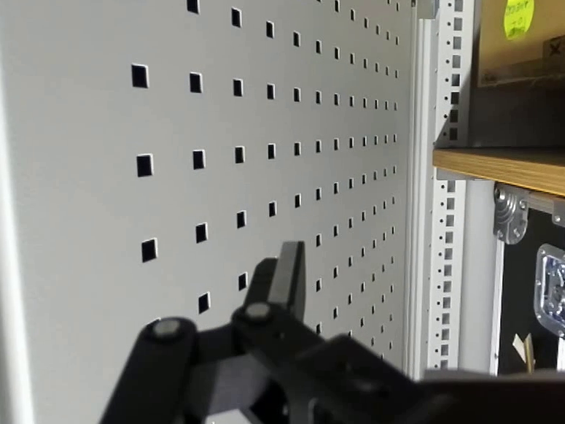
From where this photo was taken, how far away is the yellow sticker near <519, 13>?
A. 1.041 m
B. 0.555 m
B. 0.555 m

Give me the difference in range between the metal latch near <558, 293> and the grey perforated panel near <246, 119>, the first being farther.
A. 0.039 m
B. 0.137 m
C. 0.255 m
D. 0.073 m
C. 0.255 m

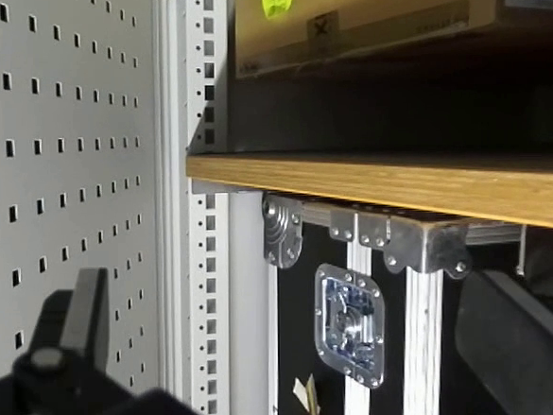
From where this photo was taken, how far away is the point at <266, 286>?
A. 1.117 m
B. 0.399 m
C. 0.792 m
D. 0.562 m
C. 0.792 m

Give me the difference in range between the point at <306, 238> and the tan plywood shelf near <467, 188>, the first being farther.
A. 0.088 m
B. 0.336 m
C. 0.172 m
B. 0.336 m

